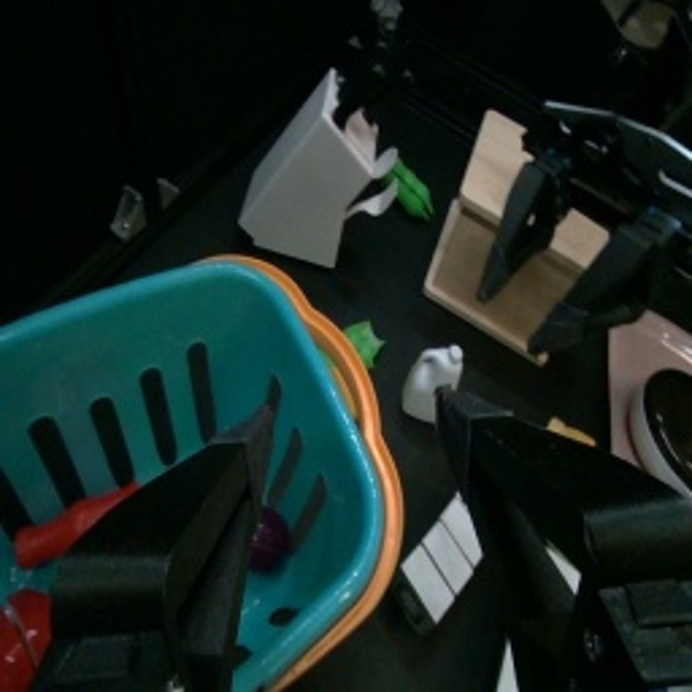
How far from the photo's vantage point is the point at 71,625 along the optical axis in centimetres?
6.8

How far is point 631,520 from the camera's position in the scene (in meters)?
0.073

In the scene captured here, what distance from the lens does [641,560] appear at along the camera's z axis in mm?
71

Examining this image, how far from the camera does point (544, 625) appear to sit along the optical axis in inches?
3.94

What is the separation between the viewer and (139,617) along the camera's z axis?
69 mm

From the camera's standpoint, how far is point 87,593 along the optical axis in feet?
0.225
